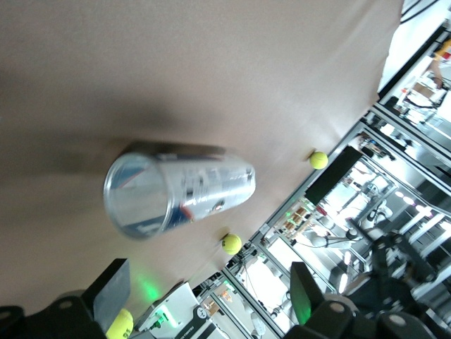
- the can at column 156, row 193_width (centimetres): 6.8
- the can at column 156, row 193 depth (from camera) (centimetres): 23.5
